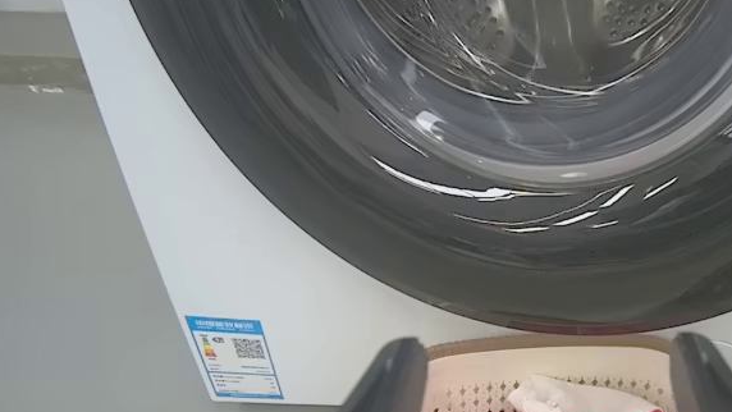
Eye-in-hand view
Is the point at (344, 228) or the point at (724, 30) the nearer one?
the point at (724, 30)
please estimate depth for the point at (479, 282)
0.473 meters
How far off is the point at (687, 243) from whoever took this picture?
0.414 meters
